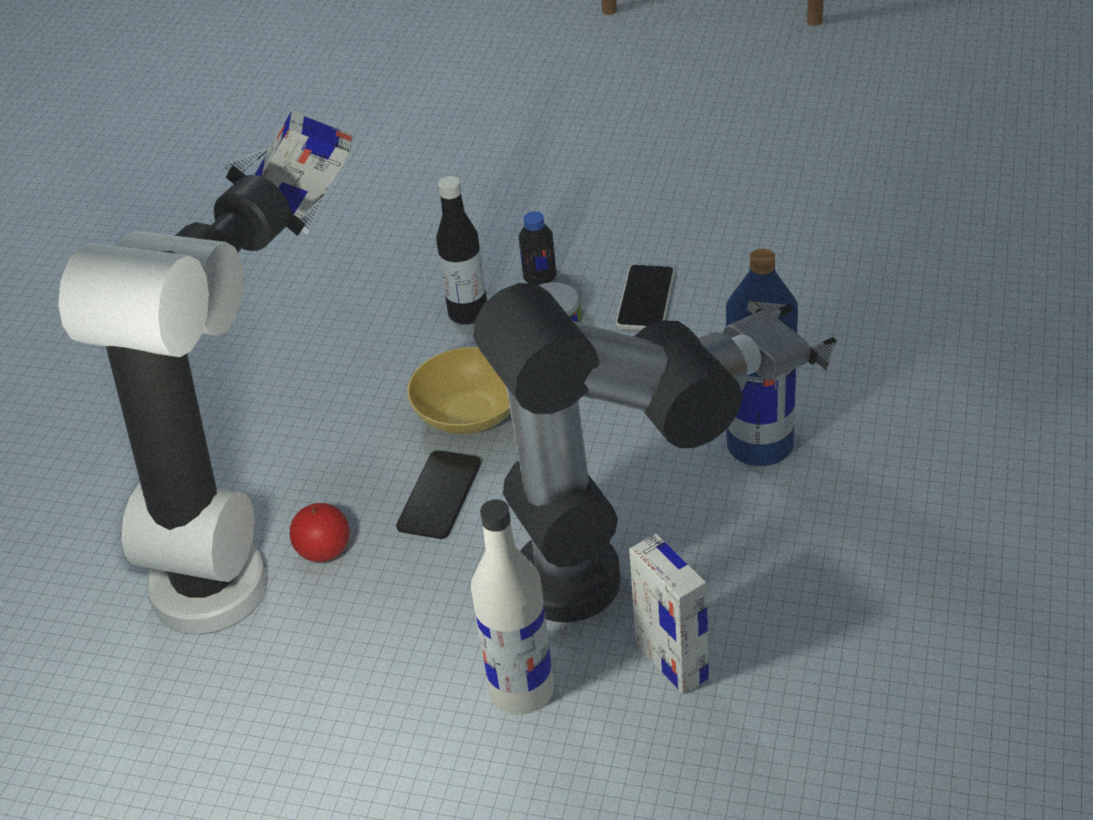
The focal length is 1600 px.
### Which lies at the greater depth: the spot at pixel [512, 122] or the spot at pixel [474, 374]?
The spot at pixel [512, 122], it's more distant.

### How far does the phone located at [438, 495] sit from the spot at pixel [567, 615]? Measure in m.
I'd say 0.28 m.

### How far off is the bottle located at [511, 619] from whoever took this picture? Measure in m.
Roughly 1.71 m.

